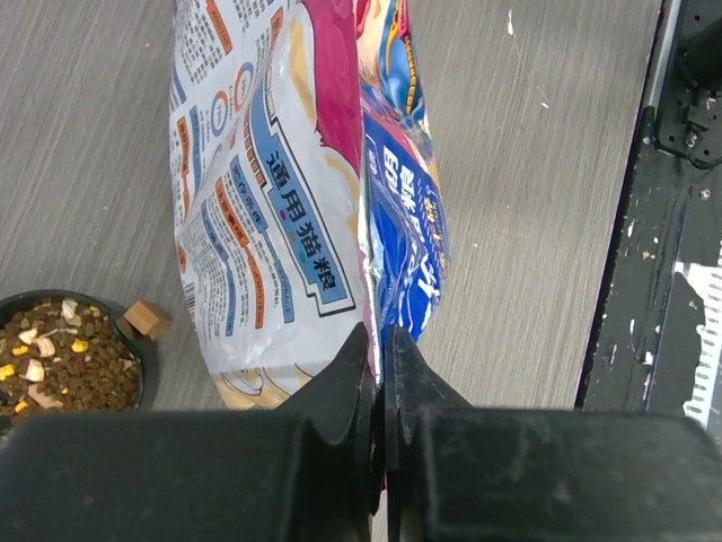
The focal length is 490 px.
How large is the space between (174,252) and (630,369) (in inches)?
16.55

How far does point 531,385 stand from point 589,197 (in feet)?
0.621

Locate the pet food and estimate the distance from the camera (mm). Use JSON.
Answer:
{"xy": [55, 359], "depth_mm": 349}

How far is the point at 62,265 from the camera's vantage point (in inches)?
15.73

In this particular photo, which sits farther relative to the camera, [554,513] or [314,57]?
[314,57]

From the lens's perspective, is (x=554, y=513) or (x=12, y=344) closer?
(x=554, y=513)

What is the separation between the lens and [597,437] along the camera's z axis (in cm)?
3.2

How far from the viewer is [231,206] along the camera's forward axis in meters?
0.208

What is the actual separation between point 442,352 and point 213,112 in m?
0.269

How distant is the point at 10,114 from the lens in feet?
1.344

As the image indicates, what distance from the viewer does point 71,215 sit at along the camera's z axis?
40.5 centimetres

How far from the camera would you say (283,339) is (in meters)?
0.183

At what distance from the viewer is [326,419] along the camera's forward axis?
3.00 inches

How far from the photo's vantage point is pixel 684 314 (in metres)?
0.452

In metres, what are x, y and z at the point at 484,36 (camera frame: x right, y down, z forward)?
(0.121, -0.229, 0.468)

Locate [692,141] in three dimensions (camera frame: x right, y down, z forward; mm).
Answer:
(332, -130, 467)

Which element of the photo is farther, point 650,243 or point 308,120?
point 650,243

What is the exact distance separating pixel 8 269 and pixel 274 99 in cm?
33.6
